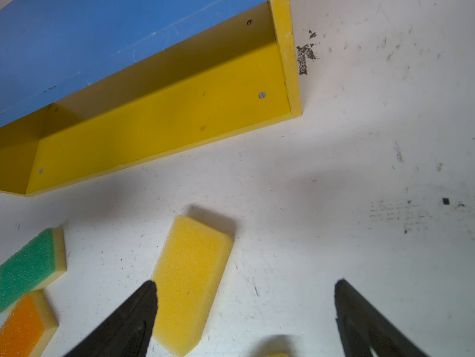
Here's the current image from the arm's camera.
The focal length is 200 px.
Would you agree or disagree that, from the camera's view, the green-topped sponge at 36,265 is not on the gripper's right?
agree
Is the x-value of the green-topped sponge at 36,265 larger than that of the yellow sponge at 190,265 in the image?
no
